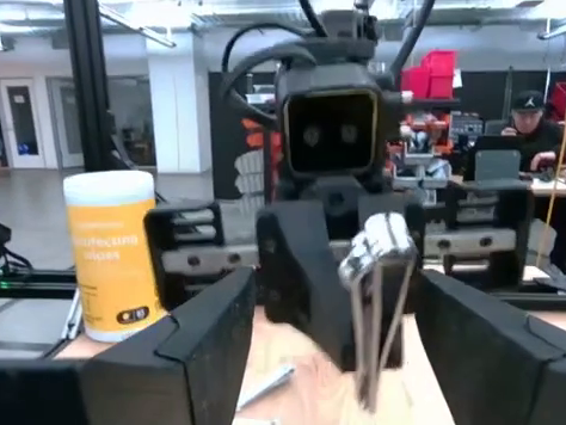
Give the straight-line distance between the cylinder and the tool tip. Tell me briefly.
Distance from the fingertips to the cylinder: 16.6 inches.
